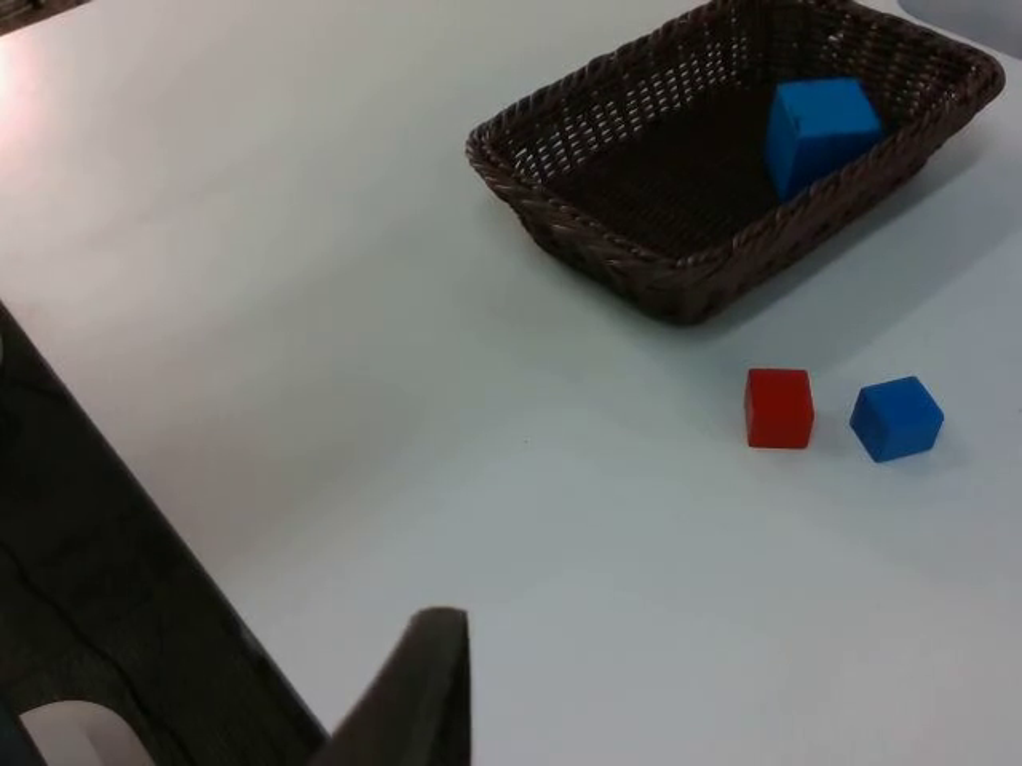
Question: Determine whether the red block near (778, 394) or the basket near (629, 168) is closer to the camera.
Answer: The red block

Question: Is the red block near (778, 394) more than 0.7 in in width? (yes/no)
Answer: Yes

